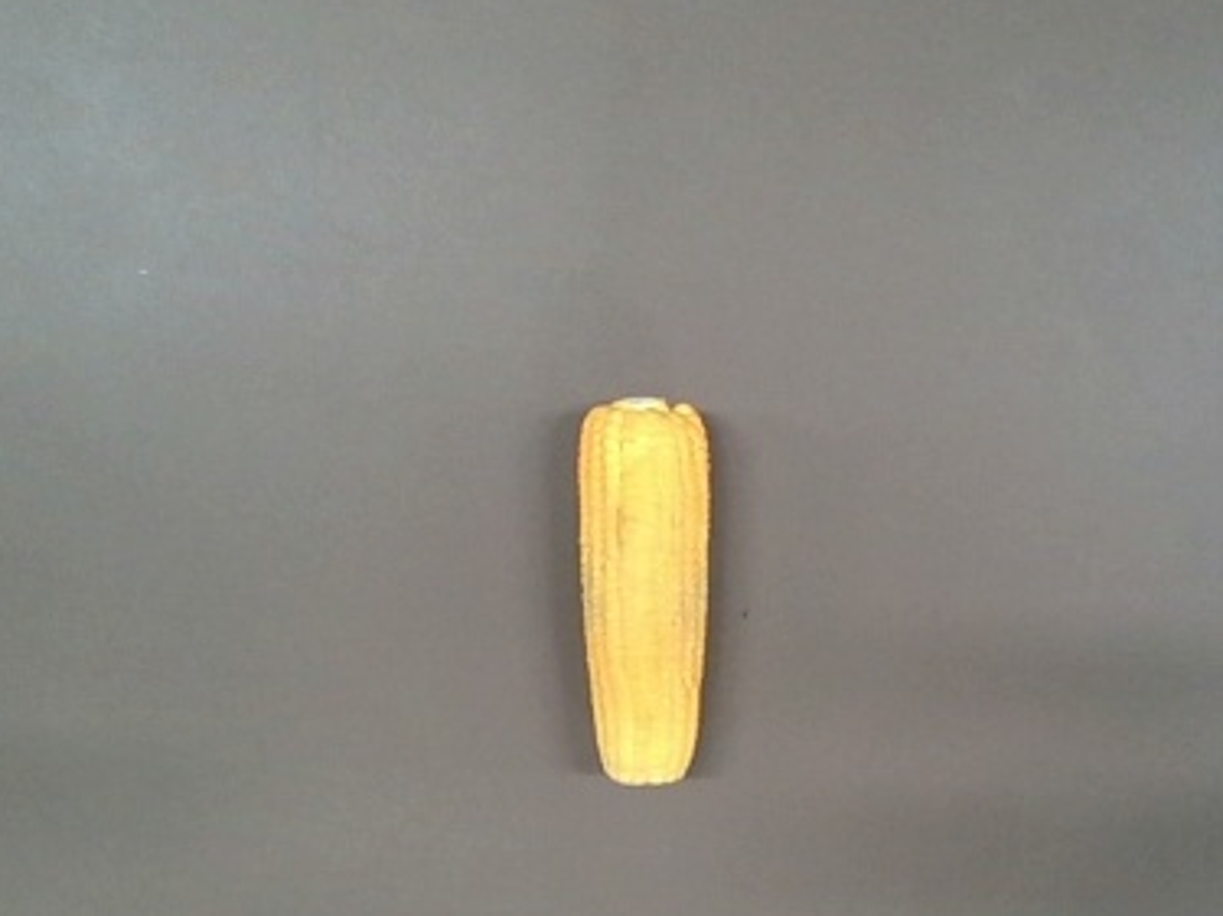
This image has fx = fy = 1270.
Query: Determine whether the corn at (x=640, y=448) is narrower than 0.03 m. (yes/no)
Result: no
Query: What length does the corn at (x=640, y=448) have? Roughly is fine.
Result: I make the corn at (x=640, y=448) about 15 cm.
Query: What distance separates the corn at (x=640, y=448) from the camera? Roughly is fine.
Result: That's 48 cm.
